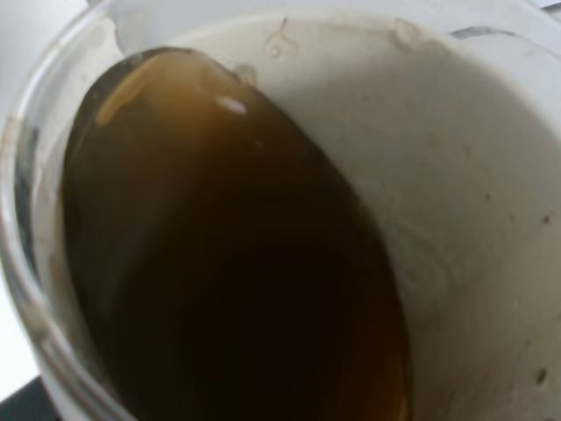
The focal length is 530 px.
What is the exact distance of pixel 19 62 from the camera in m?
0.225

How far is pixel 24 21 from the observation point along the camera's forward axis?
9.02 inches
